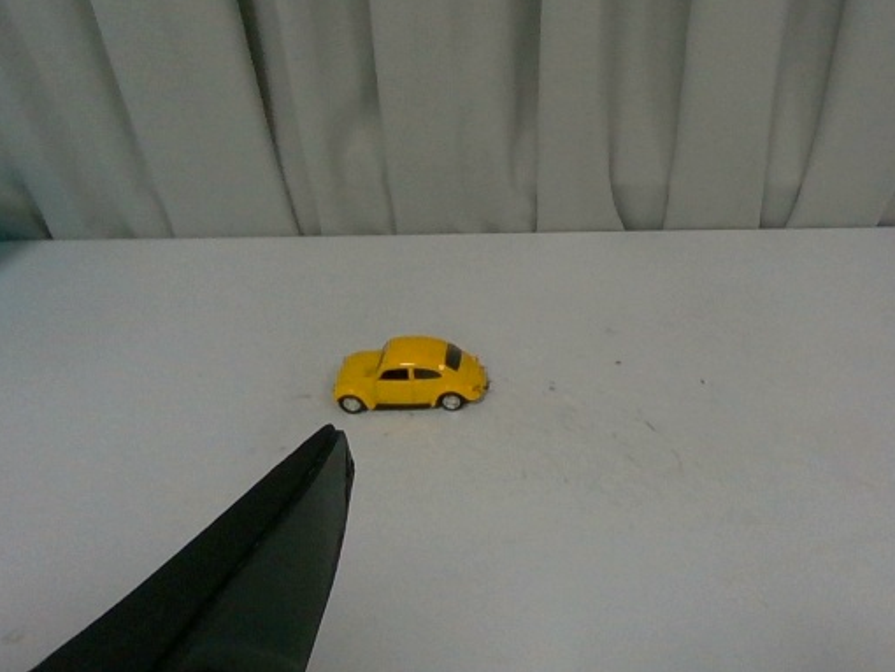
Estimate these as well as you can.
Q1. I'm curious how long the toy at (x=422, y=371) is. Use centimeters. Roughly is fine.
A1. 10cm

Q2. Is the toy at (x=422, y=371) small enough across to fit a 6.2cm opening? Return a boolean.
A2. True

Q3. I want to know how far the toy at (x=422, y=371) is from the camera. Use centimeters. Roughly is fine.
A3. 46cm

